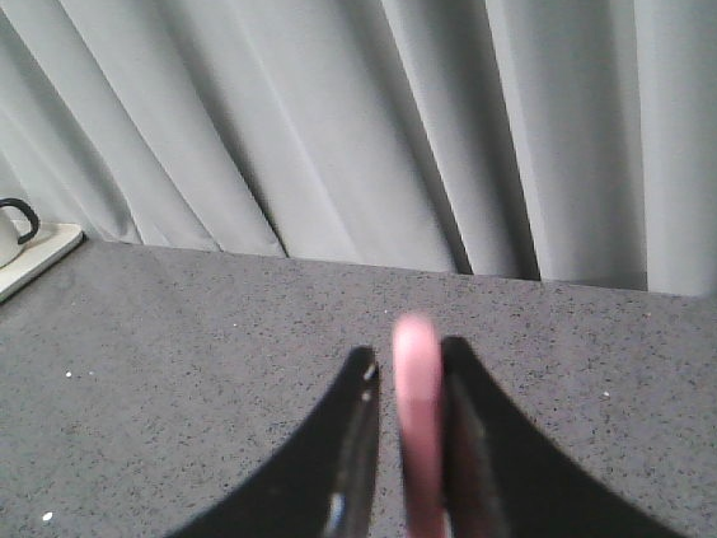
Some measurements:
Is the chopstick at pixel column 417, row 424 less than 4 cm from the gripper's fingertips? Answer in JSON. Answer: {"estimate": true}
